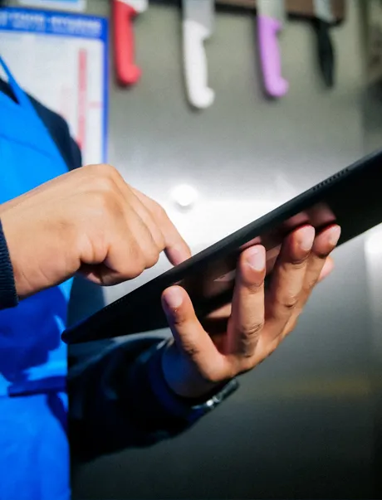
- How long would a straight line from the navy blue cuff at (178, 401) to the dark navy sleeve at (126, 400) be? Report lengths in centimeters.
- roughly 5.2 centimeters
